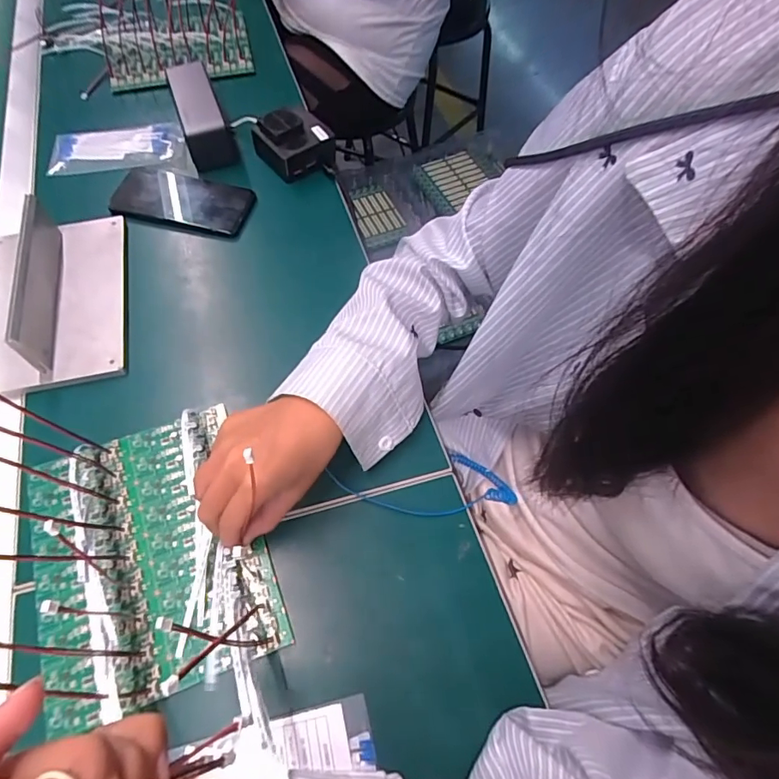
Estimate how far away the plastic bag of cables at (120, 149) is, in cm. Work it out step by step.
Edge pixels: (51, 153), (189, 152)
Physical span ~ 16.7 cm
Span in pixels = sqrt((189 - 51)**2 + (153 - 152)**2) = 138 px
Focal length ~ 480 px
Distance from the camera = focal length * physical span / span in pixels = 480 * 16.7 / 138 = 58.1 cm
